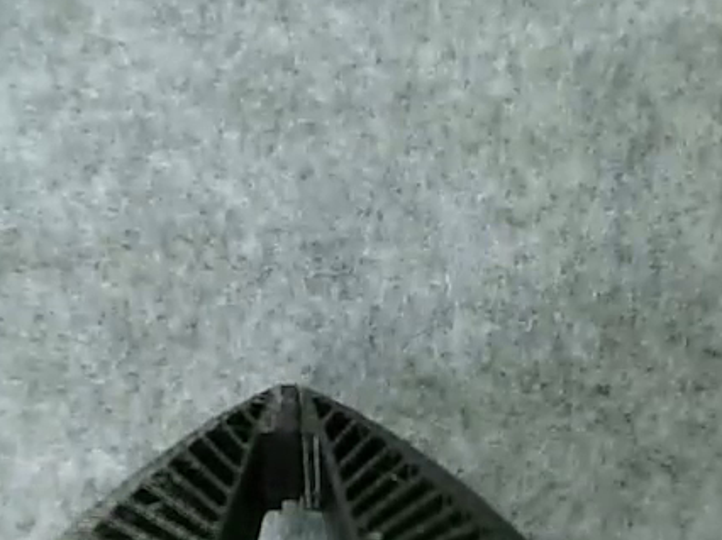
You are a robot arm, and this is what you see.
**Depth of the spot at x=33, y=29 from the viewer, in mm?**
The depth is 120 mm.

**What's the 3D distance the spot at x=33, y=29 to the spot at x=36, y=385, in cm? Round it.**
It comes to 6 cm.

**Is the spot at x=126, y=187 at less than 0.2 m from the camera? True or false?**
True.

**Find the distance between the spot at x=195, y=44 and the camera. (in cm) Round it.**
Roughly 12 cm from the viewpoint.

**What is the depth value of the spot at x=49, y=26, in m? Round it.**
It's roughly 0.12 m from the lens.

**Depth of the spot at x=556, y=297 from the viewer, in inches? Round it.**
Its depth is about 5 in.

